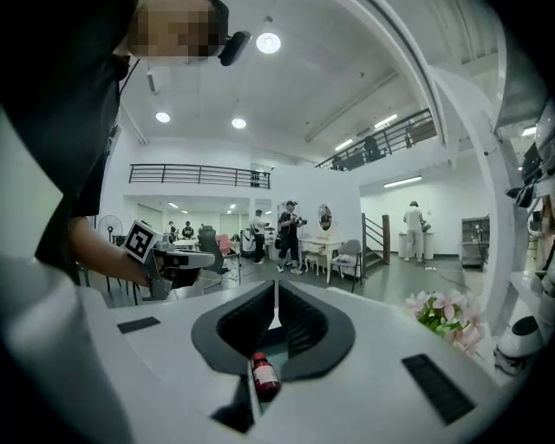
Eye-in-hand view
**Question:** In the actual world, the spot at (184, 171) is how far from the spot at (164, 226)?
**Answer:** 4.87 m

**Question:** In the actual world, the spot at (348, 259) is how far from the spot at (345, 270)?
**Answer:** 0.56 m

**Question:** In the actual world, the spot at (248, 239) is how far from the spot at (376, 266)?
**Answer:** 3.91 m

**Question:** camera to the spot at (164, 226) distance pls
**Answer:** 7.01 m

